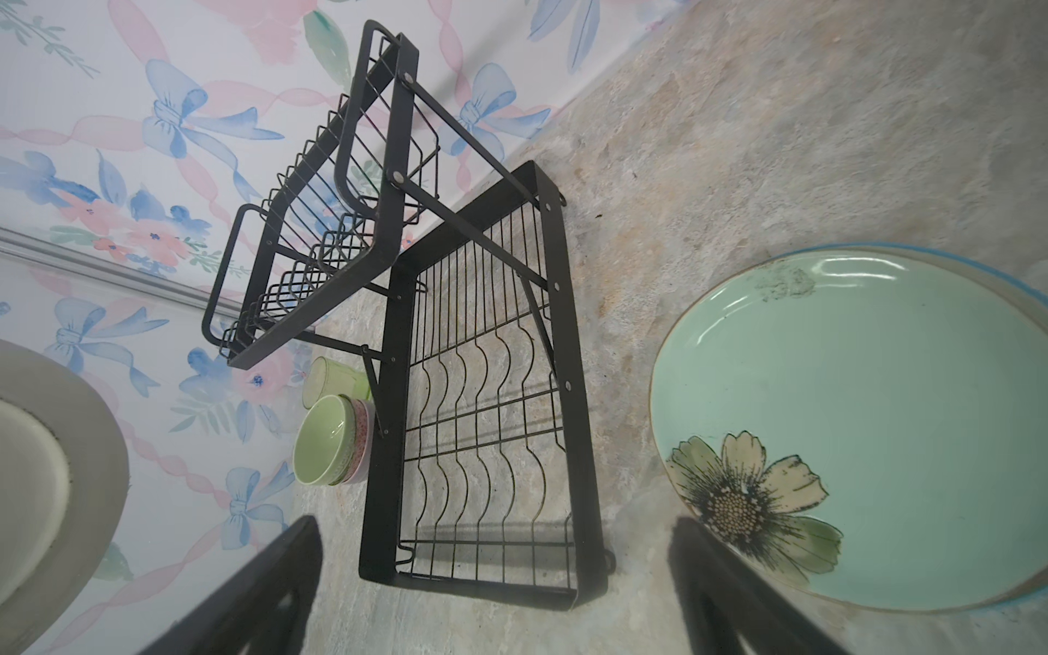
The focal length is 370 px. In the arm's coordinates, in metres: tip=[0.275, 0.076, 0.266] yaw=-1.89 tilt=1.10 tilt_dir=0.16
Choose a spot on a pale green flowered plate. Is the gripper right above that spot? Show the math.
Pale green flowered plate: pixel (849, 378)
Spot straight below the gripper: (725, 522)
Error right in the picture ≈ 0.093 m
Error up in the picture ≈ 0.078 m
Picture right, in the arm's axes = (cos(yaw), sin(yaw)) = (cos(-1.89), sin(-1.89)) = (-0.314, -0.949)
Picture up, in the arm's axes = (-sin(yaw), cos(yaw)) = (0.949, -0.314)
Move = error right * picture right + error up * picture up = 0.093 * (-0.314, -0.949) + 0.078 * (0.949, -0.314) = (0.045, -0.113) m
New position = tip + move = (0.275, 0.076) + (0.045, -0.113) = (0.320, -0.037) m
Distance to move = sqrt(0.045^2 + (-0.113)^2) = 0.122 m
Lined up (within 0.02 m)? 0.122 >= 0.02, so no
